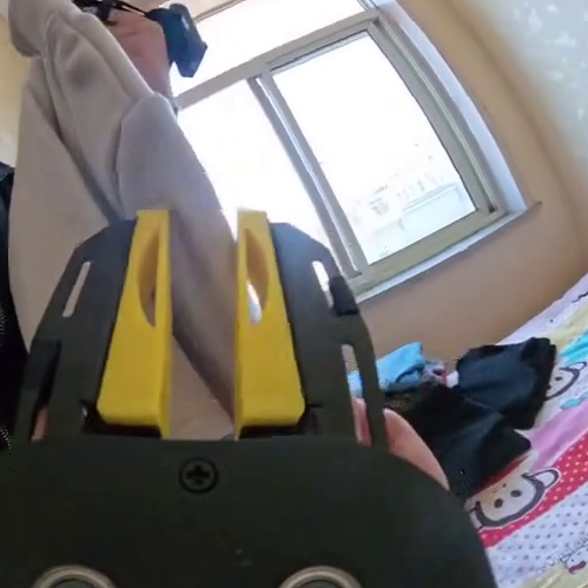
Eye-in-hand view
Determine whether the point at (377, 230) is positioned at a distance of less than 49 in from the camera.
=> no
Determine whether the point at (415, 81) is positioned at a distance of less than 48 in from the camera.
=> no
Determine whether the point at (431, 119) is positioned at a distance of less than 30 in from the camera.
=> no
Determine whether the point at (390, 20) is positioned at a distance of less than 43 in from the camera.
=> no
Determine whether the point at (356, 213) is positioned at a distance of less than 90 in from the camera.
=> yes
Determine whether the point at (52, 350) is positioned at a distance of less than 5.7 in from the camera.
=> yes
